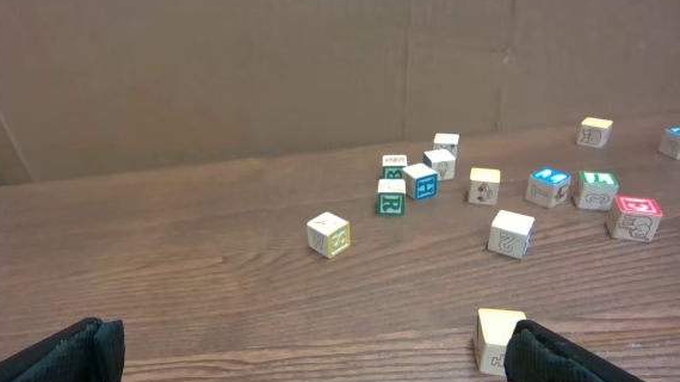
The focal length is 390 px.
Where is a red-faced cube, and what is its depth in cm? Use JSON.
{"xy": [636, 214], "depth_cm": 34.8}
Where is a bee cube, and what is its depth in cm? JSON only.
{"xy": [328, 228], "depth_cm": 37.7}
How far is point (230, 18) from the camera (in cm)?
54.0
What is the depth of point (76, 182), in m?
0.618
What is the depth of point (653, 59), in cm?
56.4
